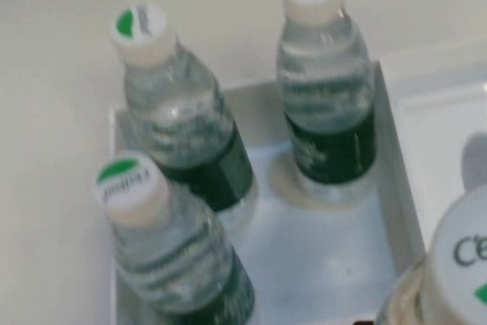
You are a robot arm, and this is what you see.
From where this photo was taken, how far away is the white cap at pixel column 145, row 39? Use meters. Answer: 0.351 m
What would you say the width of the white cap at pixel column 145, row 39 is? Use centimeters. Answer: 2.9 cm
